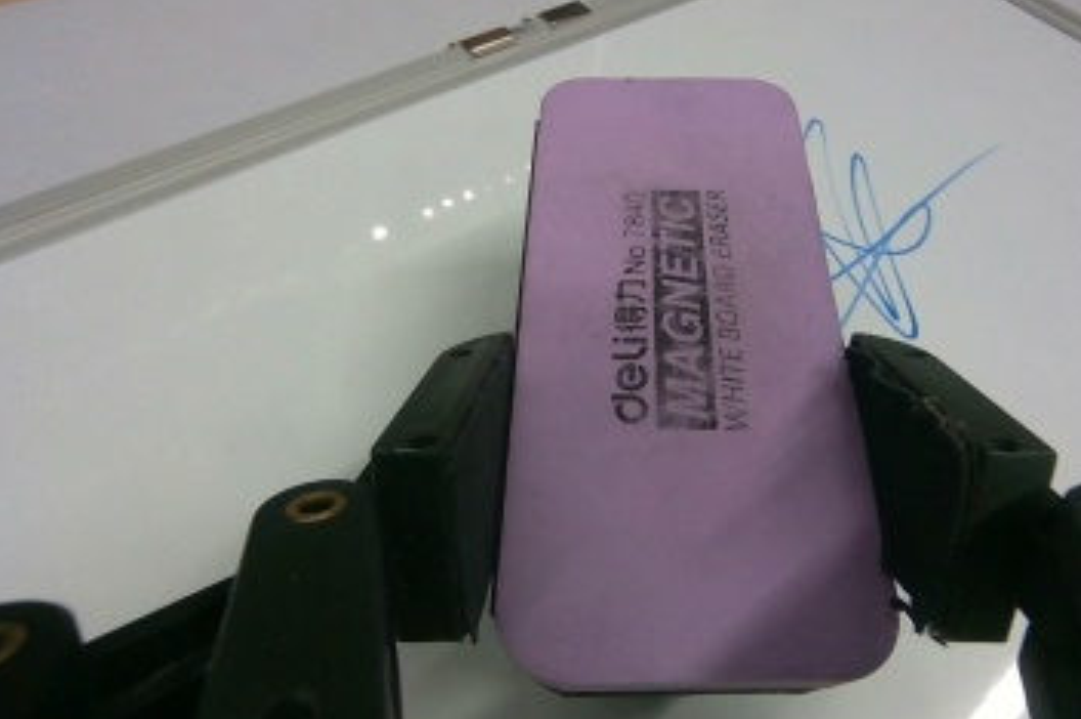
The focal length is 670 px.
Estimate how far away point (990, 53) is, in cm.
26.9
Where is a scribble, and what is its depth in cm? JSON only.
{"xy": [867, 244], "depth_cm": 19.9}
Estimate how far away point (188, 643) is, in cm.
6.3
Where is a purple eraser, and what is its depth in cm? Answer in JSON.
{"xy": [692, 585], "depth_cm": 7.7}
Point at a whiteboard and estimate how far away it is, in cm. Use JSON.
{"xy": [207, 342], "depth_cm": 15.3}
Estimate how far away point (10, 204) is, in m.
0.17
